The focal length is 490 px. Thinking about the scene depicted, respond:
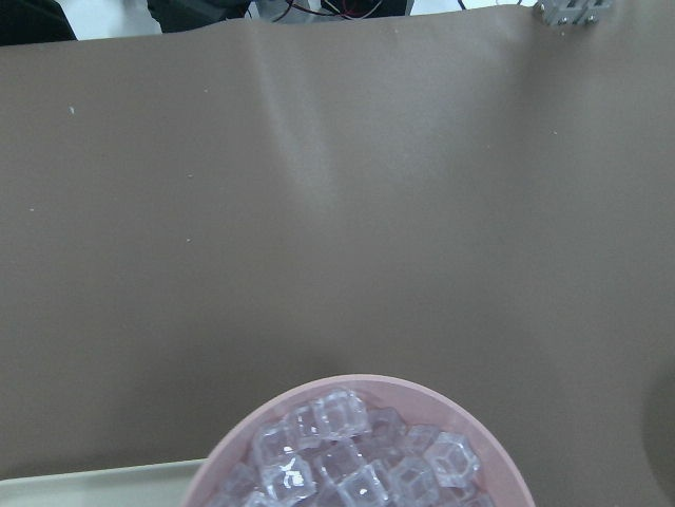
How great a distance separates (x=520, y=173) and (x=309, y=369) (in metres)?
0.263

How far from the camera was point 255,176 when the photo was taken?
0.419 m

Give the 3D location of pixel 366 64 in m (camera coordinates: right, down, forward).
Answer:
(0.027, -0.184, 0.473)

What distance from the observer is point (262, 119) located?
1.438 feet

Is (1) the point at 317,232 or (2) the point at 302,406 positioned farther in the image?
(1) the point at 317,232

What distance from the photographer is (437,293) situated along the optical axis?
0.405m

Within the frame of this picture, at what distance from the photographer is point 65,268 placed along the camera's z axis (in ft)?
1.225

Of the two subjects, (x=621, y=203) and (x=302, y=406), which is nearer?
(x=302, y=406)

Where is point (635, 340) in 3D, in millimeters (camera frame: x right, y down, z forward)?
(251, 71, 413)

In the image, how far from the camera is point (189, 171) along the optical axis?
0.413 m

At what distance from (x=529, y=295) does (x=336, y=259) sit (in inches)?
6.54

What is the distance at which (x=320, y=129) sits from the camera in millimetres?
443

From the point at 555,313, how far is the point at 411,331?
4.96 inches

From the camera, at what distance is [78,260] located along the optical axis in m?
0.377

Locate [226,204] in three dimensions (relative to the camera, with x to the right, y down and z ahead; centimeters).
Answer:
(-9.3, -4.3, 40.7)

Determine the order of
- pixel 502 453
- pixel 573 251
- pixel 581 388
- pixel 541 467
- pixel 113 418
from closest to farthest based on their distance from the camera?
pixel 502 453 → pixel 113 418 → pixel 541 467 → pixel 581 388 → pixel 573 251

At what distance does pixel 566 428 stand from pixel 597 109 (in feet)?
1.025

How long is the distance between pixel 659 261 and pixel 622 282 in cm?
4.6

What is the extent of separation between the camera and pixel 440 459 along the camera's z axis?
0.296 metres

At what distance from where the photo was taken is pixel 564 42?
51.5 centimetres

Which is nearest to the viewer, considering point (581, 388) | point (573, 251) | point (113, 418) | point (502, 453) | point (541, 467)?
point (502, 453)

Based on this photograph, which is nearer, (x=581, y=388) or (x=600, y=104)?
(x=581, y=388)

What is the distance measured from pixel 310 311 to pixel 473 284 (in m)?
0.138
